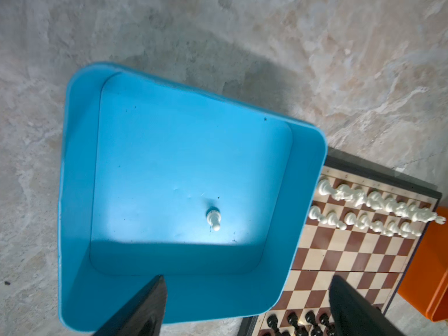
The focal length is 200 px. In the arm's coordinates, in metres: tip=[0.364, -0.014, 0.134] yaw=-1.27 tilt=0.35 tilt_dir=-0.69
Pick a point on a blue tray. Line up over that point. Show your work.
Blue tray: pixel (64, 174)
Going straight down, the gripper lands at: (211, 191)
Offset right in the picture ≈ -0.092 m
Offset up in the picture ≈ 0.042 m
Picture right, in the arm's axes = (cos(yaw), sin(yaw)) = (cos(-1.27), sin(-1.27)) = (0.296, -0.955)
Picture up, in the arm's axes = (-sin(yaw), cos(yaw)) = (0.955, 0.296)
Move = offset right × picture right + offset up × picture up = -0.092 × (0.296, -0.955) + 0.042 × (0.955, 0.296) = (0.013, 0.100) m
Goal = tip + move = (0.364, -0.014) + (0.013, 0.100) = (0.377, 0.086) m
Distance to move = √(0.013² + 0.100²) = 0.101 m
Lined up before the move (within 0.02 m)? 0.101 ≥ 0.02, so no
